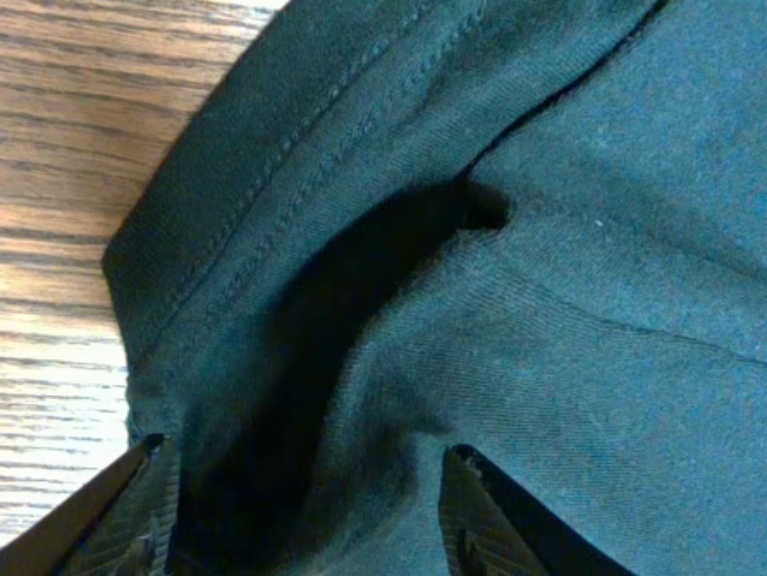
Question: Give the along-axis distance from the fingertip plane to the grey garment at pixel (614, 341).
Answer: 1.4 inches

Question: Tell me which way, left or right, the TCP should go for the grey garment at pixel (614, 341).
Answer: Right

